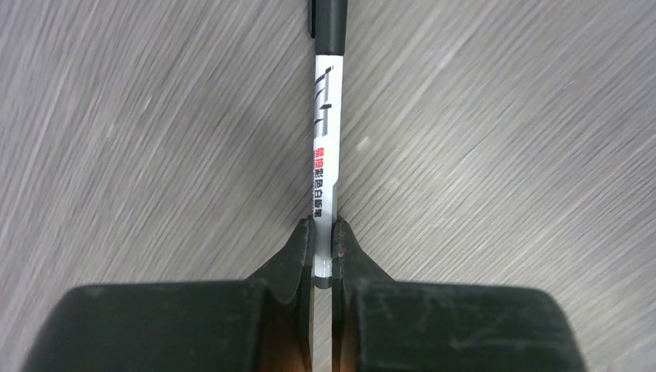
i need the depth for the black cap located at (331, 29)
Reply in plain English.
From the lens, the black cap located at (331, 29) is about 11.4 centimeters away.

Work out how far the spot at (198, 69) is from the camera's viewpoint. Reply in plain English.
The z-distance from the camera to the spot at (198, 69) is 12.7 centimeters.

Checking: how far is the spot at (606, 22) from my camera right now? Reply in plain English.
The spot at (606, 22) sits 11.4 centimeters from the camera.

From this vantage point, how far off is the spot at (266, 17)? Reply in plain English.
The spot at (266, 17) lies at roughly 12.0 centimeters from the camera.

I want to know how far the spot at (214, 130) is from the camera. Reply in plain English.
Along the camera's viewing axis, the spot at (214, 130) is 13.6 centimeters out.

